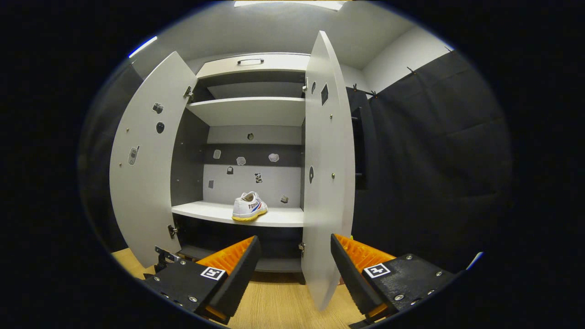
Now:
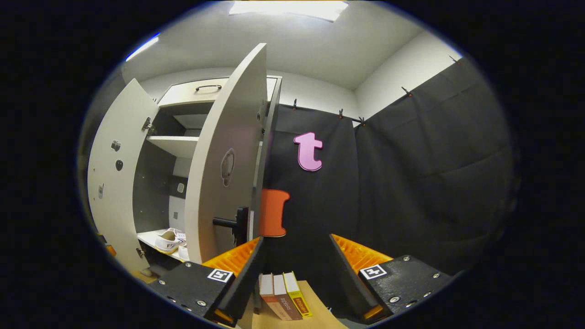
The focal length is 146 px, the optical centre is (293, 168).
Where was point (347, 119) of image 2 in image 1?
[361, 92]
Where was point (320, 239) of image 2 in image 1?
hidden
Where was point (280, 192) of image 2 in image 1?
hidden
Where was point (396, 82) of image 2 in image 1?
[400, 62]
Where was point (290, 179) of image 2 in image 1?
hidden
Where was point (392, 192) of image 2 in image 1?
[407, 152]
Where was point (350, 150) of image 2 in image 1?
[367, 118]
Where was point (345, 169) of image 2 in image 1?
[365, 134]
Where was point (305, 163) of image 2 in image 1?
hidden
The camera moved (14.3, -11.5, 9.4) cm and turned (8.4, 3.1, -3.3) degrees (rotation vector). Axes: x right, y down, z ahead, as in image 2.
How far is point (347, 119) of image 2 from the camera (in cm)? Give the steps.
Match in image 1: (361, 92)
Lens distortion: too large to triangulate
Depth by eye ≈ 108.2 cm
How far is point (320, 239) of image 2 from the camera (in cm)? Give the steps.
Match in image 1: hidden, so can't triangulate
Depth by eye ≈ 75.1 cm
